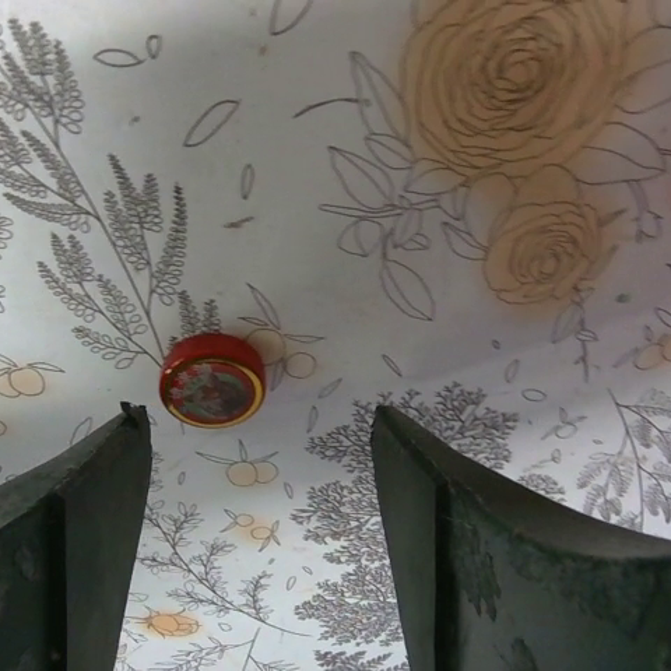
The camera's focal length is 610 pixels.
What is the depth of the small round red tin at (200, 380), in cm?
14.4
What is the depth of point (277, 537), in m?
0.20
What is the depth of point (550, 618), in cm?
5.6
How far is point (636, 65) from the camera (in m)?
0.11
